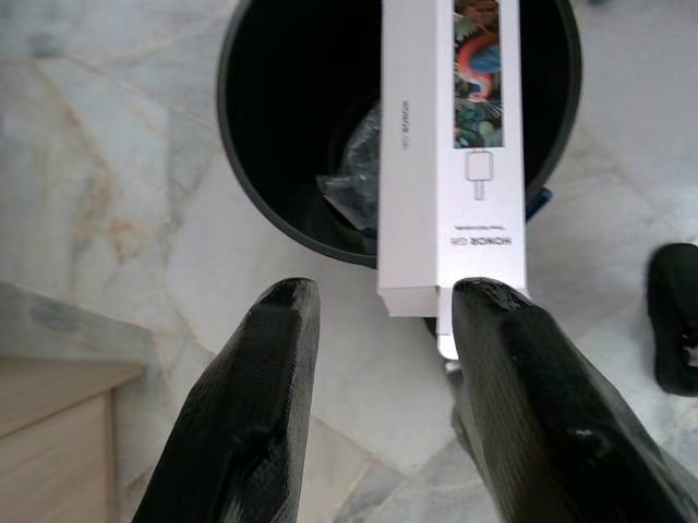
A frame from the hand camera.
Input: Relative to the camera, is pixel (399, 202) farther off than pixel (670, 336)?
Output: No.
Input: Relative to the camera, is pixel (637, 55) farther off than pixel (485, 17)?
Output: Yes.
Input: distance from pixel (657, 92) to pixel (670, 336)? Answer in m.
Output: 0.328 meters.
Input: Tell me how far into the scene pixel (642, 348) sits, measured from the camera. Answer in m.
Output: 0.591 meters.
Input: i need the depth for pixel (657, 92)
Answer in m.
Output: 0.593 meters.
Input: Work out how far pixel (637, 55) is from pixel (408, 404). Answer in m.
Output: 0.579 meters.
Input: Is the camera more than 0.3 meters away from pixel (408, 404)?
Output: Yes.
